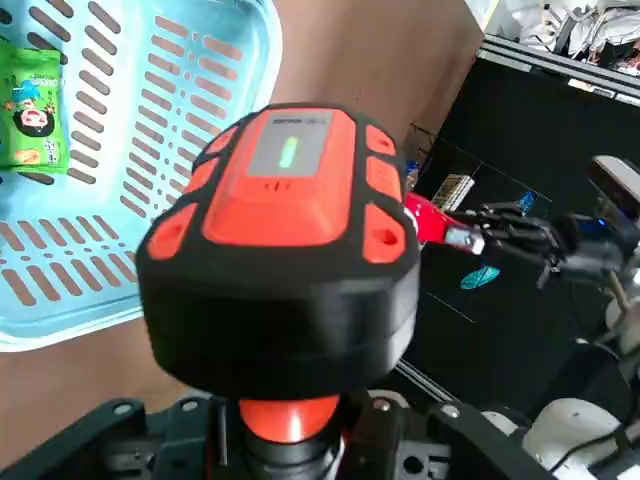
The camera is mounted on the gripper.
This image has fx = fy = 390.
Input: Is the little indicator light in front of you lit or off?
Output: Lit, glowing green
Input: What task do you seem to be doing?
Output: Scanning items from a basket
Input: Ranking the point at [86, 86] and the point at [188, 436] by distance from the camera, which comes out farther?
Output: point at [86, 86]
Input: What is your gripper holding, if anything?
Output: A red and black handheld scanner
Input: What's the depth of the scanner at [285, 215] in this frame, in cm? Digits only.
Output: 8.1
Input: Tell me how much more distant the point at [476, 78] is than the point at [316, 237]. Report lengths in cm. Digits only.
Output: 116.9
Input: I want to know how far the scanner at [285, 215] is from the point at [86, 86]. Report lengths in cm. Digits only.
Output: 43.5
